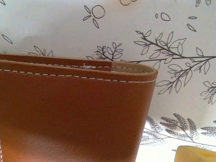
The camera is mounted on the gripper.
The end effector points straight at the card holder located at x=75, y=129 after shifting 0.6 cm to the left and 2.1 cm up.
Along the camera's viewing axis, the card holder located at x=75, y=129 is 7.9 cm out.
